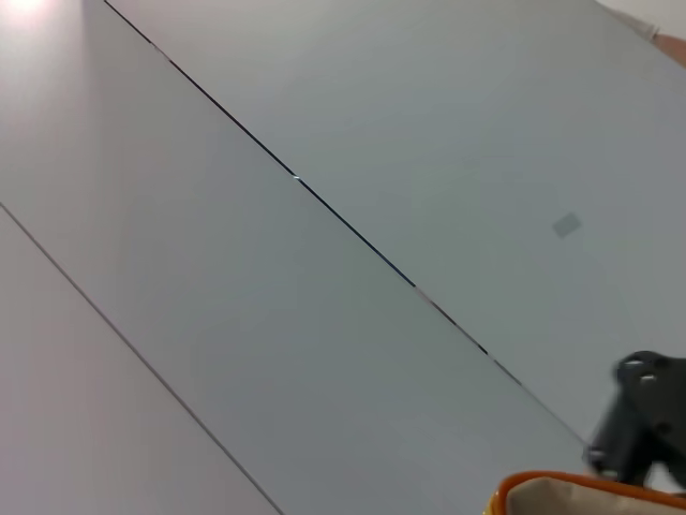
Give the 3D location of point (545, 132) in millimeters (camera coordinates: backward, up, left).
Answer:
(-728, 142, -232)

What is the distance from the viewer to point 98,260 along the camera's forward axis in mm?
637

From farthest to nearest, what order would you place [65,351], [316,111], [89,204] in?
[316,111] > [89,204] > [65,351]

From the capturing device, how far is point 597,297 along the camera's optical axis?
72.7 cm

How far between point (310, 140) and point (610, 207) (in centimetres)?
35.3

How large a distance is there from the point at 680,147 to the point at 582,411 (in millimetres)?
306

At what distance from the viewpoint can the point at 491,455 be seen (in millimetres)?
677

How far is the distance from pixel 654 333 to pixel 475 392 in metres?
0.203

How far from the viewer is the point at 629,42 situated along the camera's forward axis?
2.294 ft

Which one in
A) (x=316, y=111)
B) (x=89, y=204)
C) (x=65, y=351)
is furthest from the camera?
(x=316, y=111)

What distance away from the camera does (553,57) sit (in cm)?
72.1

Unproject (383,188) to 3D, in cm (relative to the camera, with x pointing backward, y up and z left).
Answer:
(-78.3, 8.7, -5.7)

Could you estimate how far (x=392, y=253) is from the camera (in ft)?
2.558

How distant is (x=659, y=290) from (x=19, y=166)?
26.95 inches

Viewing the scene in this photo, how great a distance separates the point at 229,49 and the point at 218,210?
0.230 metres

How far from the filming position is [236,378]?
0.610m

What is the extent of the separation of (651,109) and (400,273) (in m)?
0.319

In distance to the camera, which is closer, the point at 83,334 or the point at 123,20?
the point at 83,334

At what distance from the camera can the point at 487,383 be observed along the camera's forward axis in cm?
72.8

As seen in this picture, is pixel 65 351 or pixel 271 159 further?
pixel 271 159

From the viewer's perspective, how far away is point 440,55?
758 millimetres

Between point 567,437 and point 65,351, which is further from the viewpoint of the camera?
point 567,437

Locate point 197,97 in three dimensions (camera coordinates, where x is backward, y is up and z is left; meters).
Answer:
(-0.828, 0.206, 0.174)
